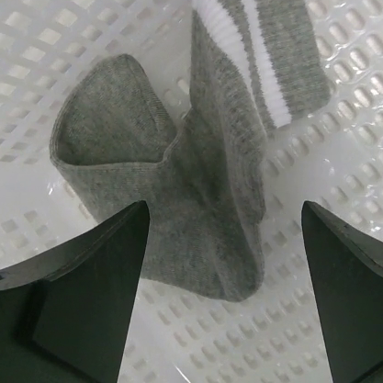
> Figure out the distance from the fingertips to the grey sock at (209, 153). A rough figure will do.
4 centimeters
